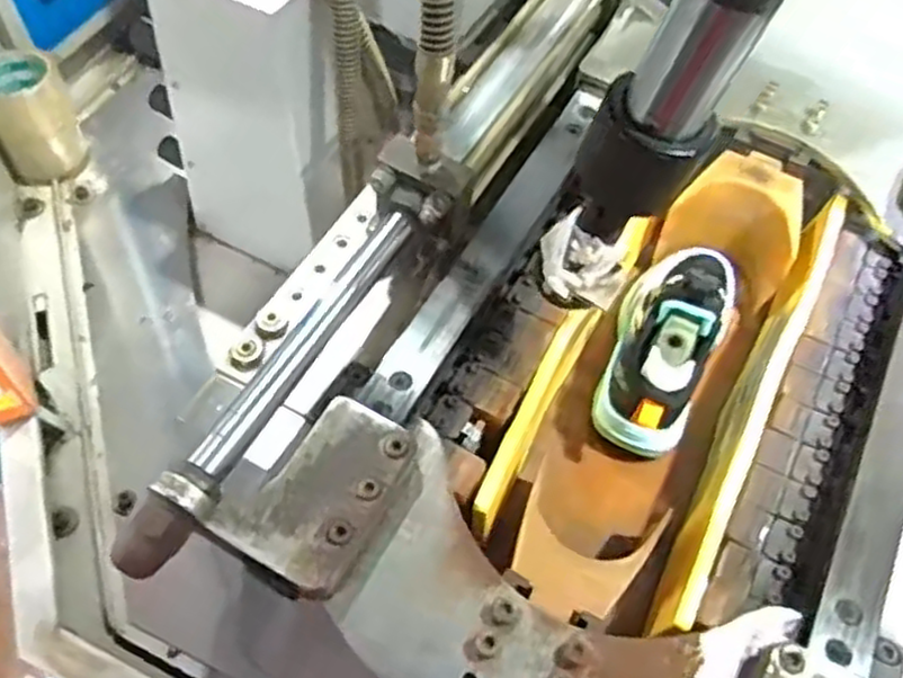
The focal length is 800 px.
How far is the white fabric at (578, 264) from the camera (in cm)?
47.2
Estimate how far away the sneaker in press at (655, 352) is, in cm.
62.8
